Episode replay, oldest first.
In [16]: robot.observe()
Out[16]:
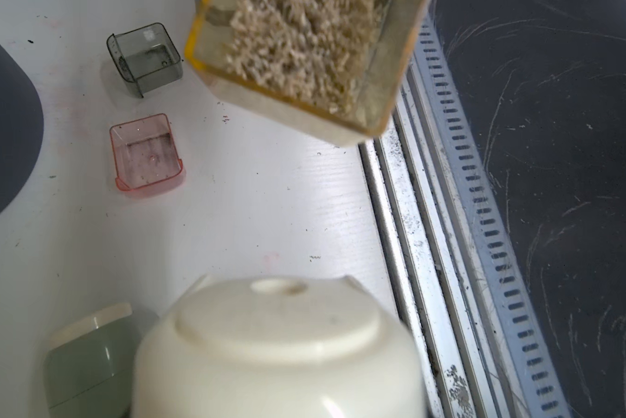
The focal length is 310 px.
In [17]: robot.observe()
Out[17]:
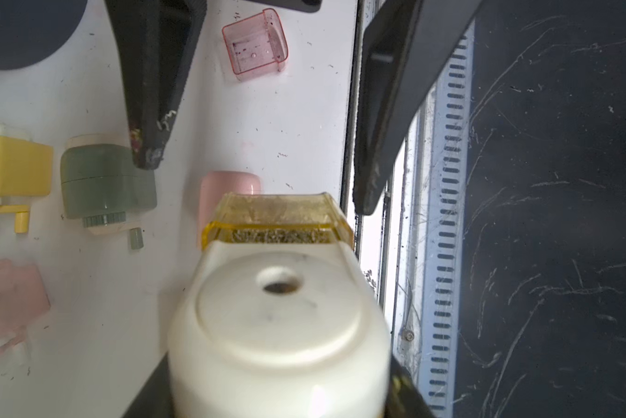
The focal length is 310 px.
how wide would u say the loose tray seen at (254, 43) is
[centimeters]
6.7 centimetres
